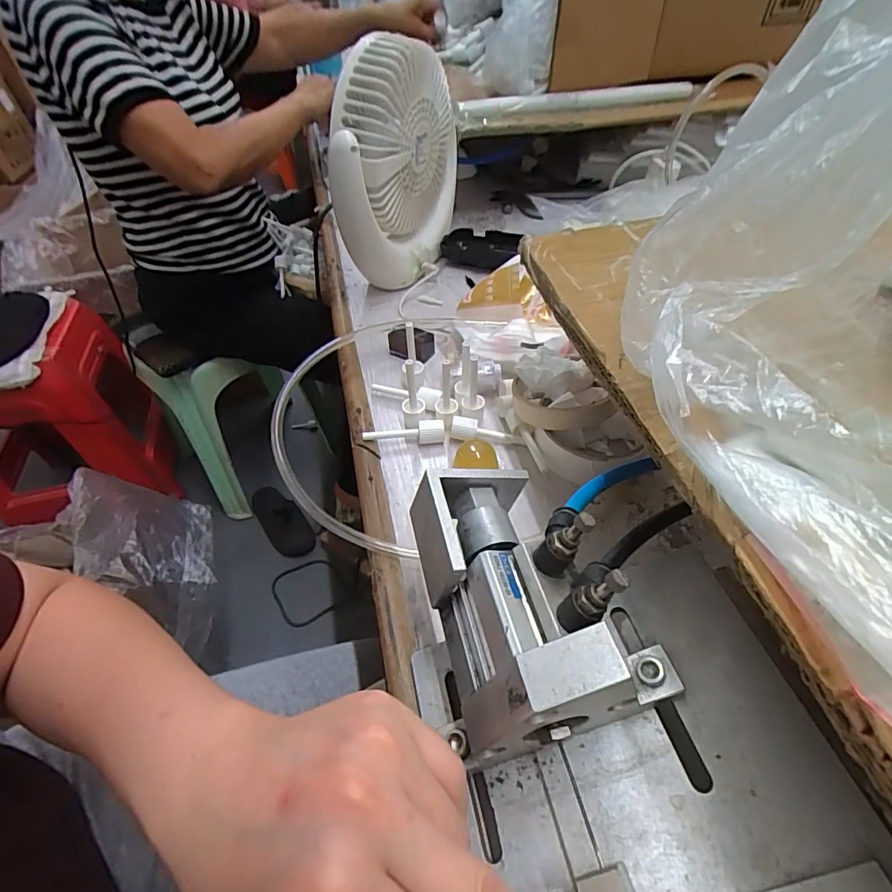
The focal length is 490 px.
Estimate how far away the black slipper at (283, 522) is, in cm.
115.3
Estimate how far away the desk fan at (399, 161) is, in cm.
51.9
